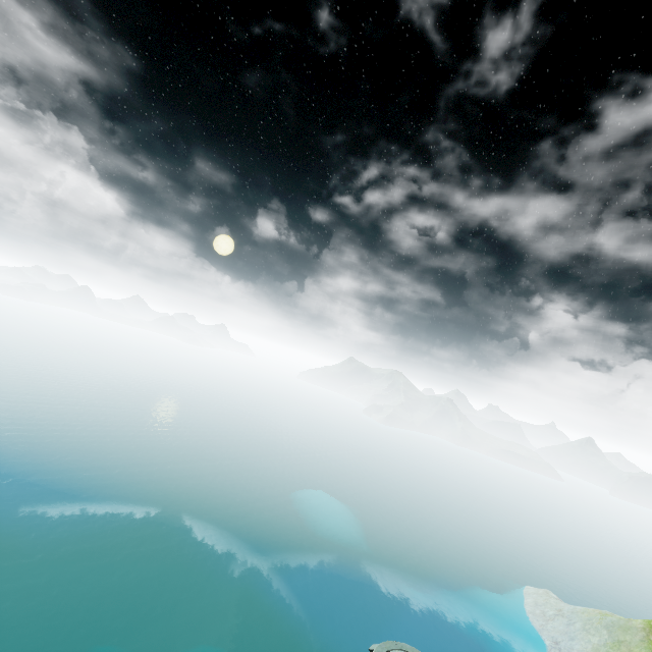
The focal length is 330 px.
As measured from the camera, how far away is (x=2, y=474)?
2803 inches

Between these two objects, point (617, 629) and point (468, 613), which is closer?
point (617, 629)

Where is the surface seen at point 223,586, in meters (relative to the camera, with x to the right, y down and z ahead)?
(-19.83, 50.40, 63.12)

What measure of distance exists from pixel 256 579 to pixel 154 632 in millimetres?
23251

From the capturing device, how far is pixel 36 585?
52.8 meters

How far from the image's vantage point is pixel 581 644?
188 ft

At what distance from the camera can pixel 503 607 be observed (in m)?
68.1

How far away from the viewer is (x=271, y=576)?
68000 millimetres

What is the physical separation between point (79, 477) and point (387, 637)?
2990 inches

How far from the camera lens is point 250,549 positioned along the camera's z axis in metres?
73.8

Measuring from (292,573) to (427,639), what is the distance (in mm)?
28590

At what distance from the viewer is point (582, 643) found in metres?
57.3

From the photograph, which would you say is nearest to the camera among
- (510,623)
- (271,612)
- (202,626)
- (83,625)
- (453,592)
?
(83,625)

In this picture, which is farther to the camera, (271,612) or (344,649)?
(271,612)

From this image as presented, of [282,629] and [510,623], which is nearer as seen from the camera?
[282,629]

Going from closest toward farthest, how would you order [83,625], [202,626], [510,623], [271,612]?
[83,625] < [202,626] < [271,612] < [510,623]

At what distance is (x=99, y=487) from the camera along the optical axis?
7706cm

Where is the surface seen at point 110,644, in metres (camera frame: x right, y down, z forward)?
(-26.95, 39.83, 40.78)

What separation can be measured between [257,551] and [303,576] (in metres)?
11.4

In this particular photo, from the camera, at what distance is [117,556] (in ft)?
200

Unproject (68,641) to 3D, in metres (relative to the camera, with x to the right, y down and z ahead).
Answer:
(-34.37, 42.13, 43.56)

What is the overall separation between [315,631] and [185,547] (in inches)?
1212

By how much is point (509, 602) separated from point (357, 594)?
3293 centimetres
